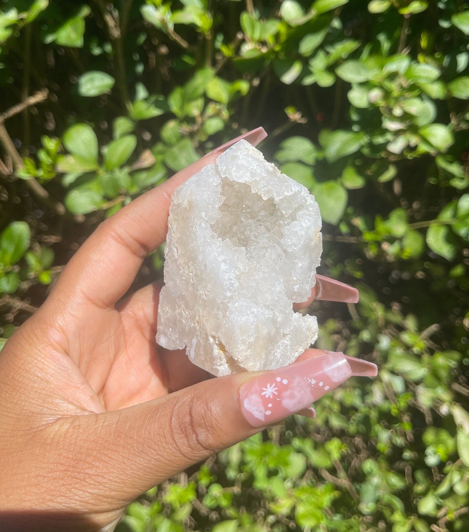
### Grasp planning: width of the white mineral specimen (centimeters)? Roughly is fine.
The estimated width of the white mineral specimen is 5 centimetres.

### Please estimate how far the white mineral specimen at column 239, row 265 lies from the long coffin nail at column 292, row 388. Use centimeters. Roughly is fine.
As the crow flies, the white mineral specimen at column 239, row 265 to the long coffin nail at column 292, row 388 is 4 centimetres.

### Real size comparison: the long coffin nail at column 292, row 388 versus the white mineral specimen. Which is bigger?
Looking at the long coffin nail at column 292, row 388 and the white mineral specimen, the one that is larger in reality is the white mineral specimen.

